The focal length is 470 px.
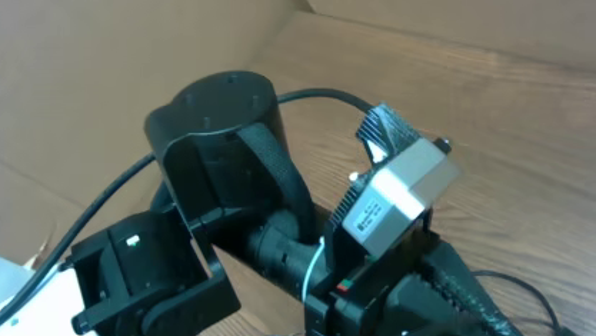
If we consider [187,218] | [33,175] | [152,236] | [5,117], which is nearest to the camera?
[187,218]

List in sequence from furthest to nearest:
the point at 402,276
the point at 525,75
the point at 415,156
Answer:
the point at 525,75, the point at 402,276, the point at 415,156

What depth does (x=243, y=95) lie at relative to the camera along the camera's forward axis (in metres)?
0.246

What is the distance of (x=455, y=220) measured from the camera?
1.985ft

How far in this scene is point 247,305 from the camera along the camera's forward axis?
70.0 centimetres

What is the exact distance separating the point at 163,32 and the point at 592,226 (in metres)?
0.775

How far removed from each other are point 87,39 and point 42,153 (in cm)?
21.5

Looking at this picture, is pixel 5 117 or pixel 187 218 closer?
pixel 187 218

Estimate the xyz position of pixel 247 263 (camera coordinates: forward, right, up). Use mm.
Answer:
(286, -31, -60)

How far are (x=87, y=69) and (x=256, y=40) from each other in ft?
1.198

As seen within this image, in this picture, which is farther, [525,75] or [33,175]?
[33,175]

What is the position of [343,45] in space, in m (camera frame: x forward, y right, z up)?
(0.913, 0.089, 0.236)

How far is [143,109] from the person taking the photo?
0.922 metres

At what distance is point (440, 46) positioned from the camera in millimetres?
785

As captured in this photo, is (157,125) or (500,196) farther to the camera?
(500,196)

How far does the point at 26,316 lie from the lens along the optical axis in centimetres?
25.6

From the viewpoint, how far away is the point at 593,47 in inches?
23.32

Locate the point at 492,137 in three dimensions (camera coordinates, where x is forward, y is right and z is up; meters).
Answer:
(0.643, 0.271, 0.041)

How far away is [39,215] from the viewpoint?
2.792 feet

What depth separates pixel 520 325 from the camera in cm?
50.0

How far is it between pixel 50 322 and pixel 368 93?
652 mm

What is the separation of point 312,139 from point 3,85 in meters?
0.506

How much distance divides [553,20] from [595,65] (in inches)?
3.30
